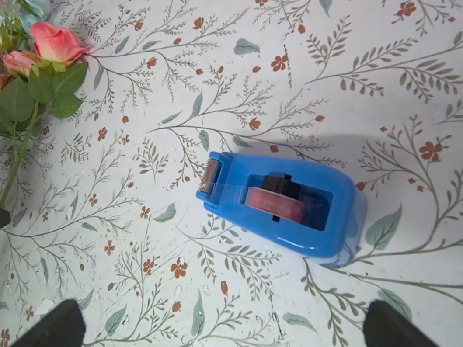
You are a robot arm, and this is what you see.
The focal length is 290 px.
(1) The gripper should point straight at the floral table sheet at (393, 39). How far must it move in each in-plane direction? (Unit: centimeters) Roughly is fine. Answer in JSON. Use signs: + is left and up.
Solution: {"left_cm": -13, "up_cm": 6}
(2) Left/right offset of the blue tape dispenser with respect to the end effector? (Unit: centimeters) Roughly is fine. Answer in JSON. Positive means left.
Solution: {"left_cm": -4}
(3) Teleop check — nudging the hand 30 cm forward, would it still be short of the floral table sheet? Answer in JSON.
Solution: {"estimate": false}
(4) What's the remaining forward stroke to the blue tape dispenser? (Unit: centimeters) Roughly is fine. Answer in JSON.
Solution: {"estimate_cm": 9}
